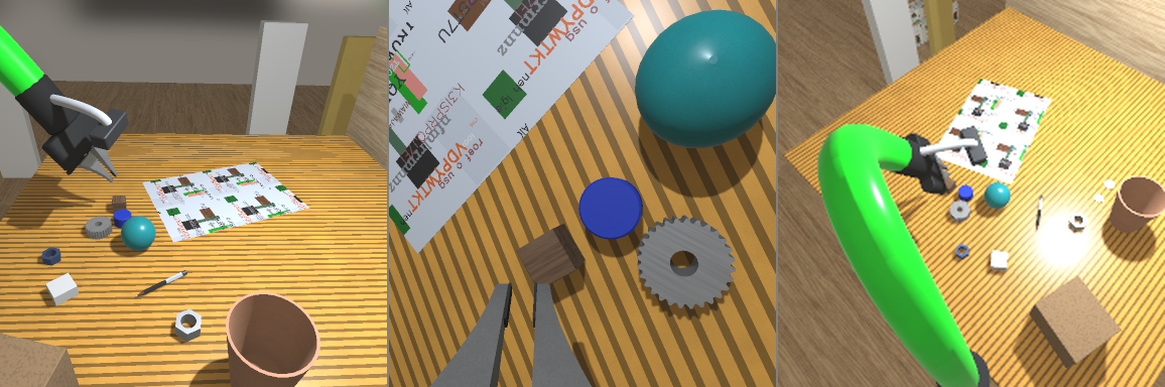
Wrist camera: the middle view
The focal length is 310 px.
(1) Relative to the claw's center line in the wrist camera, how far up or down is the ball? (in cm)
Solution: up: 7.0 centimetres
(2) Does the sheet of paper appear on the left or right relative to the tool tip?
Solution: left
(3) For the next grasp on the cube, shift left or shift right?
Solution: right
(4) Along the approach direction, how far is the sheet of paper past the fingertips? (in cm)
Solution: 13.9 centimetres
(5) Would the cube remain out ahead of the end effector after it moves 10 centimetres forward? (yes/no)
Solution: no
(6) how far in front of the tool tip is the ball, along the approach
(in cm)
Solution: 3.4 centimetres
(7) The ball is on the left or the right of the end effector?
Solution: right
